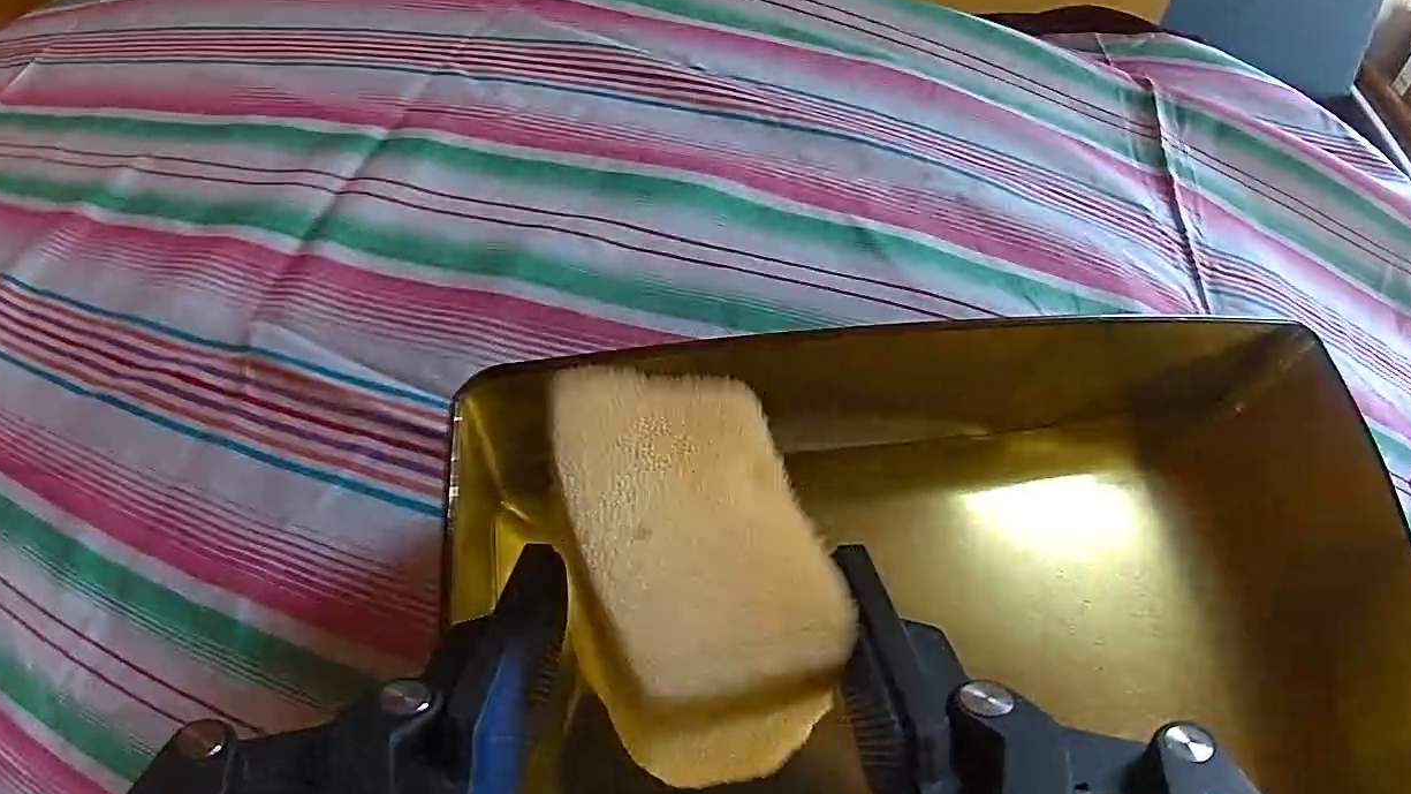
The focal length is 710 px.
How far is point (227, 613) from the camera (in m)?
0.148
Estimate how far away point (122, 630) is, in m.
0.138
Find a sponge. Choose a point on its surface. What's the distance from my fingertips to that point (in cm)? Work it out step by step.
Where the fingertips would meet: at (692, 556), depth ~ 13.1 cm
Sponge: at (718, 617), depth ~ 10.3 cm
Ahead = object depth - fingertip depth = 10.3 - 13.1 = -2.8 cm
Right of the fingertips ~ 0.4 cm
Down from the fingertips ~ 0.2 cm
Distance = sqrt(ahead**2 + right**2 + down**2) = sqrt((-2.8)**2 + 0.4**2 + 0.2**2) = 2.8 cm
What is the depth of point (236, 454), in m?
0.173
